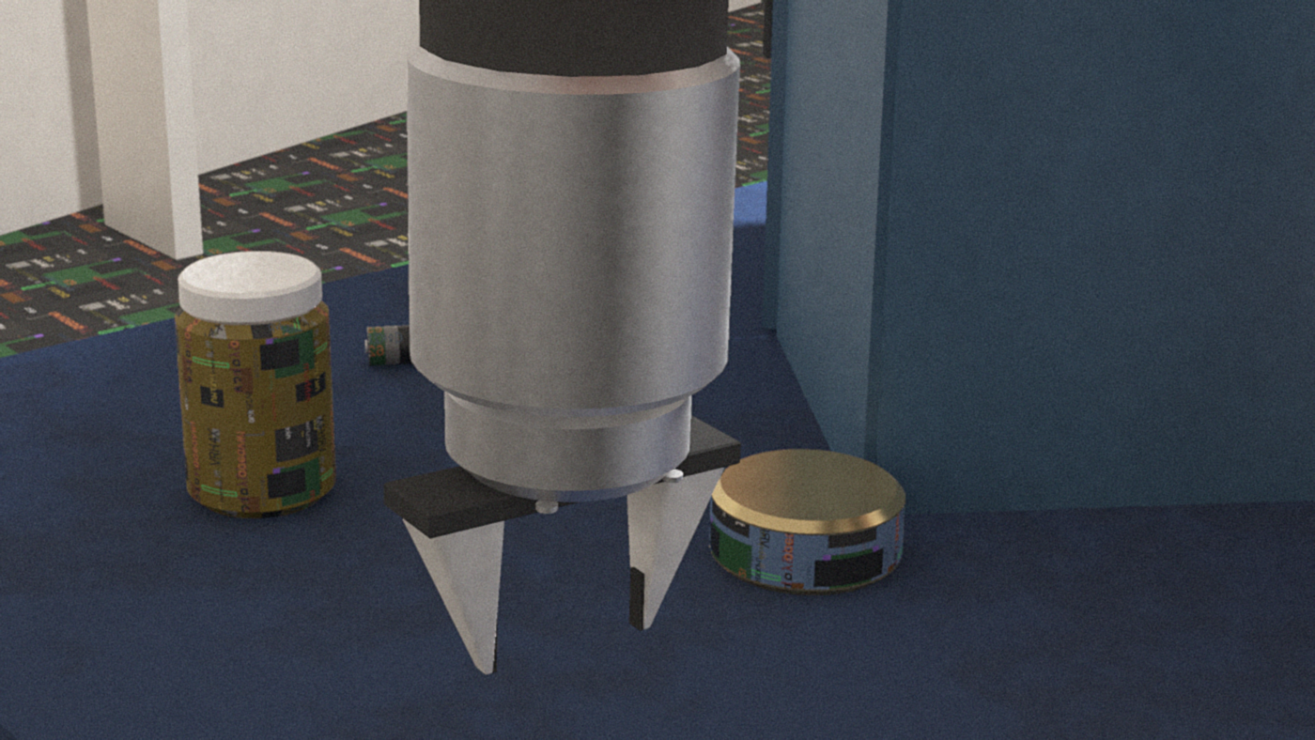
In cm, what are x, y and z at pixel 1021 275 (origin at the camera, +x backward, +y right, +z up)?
(-95.0, 16.2, 4.2)

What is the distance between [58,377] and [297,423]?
23.7 cm

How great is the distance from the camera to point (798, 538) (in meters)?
0.89

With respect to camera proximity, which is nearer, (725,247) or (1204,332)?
(725,247)

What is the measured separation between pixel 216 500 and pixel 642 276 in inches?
22.03

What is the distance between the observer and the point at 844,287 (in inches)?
39.79

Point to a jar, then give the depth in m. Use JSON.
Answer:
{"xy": [255, 384], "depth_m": 0.943}

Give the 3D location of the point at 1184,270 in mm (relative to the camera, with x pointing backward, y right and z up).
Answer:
(-958, 237, 45)

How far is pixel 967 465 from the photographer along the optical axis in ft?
3.22

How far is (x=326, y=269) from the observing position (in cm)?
390.3

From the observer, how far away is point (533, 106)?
43.2cm

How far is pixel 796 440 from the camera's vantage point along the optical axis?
1.07 meters

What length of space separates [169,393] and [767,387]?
0.32m

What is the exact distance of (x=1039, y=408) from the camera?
38.37 inches

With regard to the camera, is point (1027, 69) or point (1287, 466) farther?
point (1287, 466)

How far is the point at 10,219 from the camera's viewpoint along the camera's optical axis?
4.09 m

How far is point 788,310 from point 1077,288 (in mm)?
243

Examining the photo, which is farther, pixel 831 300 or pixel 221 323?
pixel 831 300
